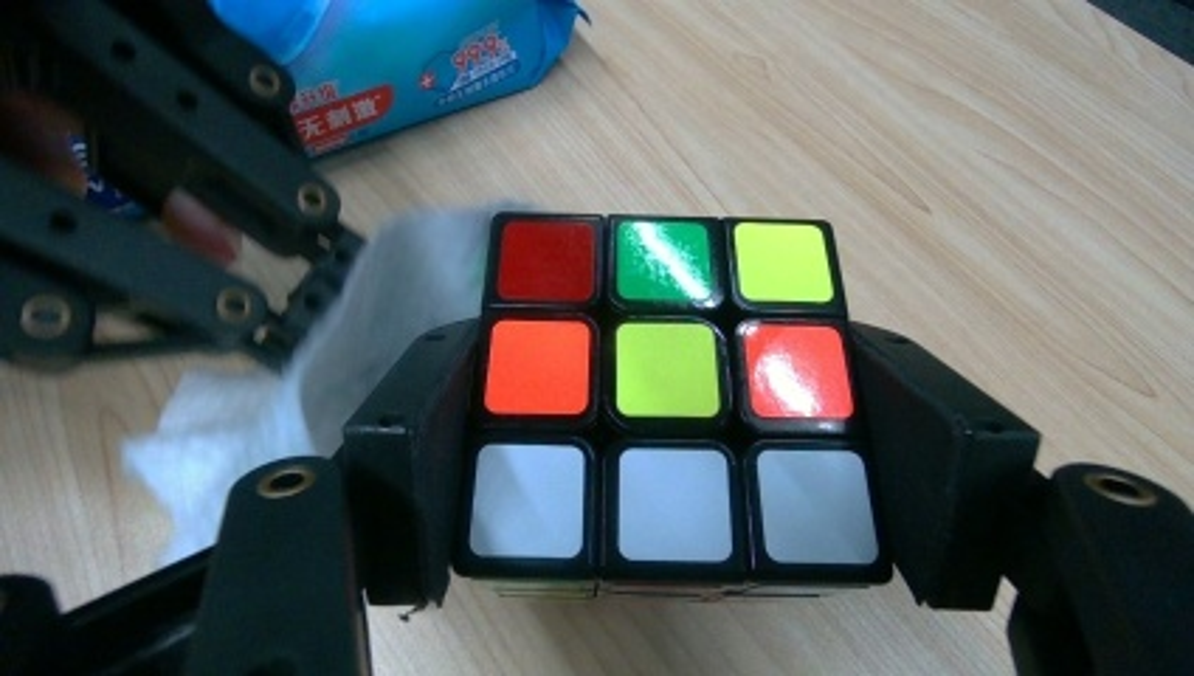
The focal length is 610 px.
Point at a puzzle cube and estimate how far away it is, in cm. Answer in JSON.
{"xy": [671, 392], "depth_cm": 7.6}
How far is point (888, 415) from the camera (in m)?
0.074
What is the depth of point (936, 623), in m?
0.171
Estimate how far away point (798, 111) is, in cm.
26.8
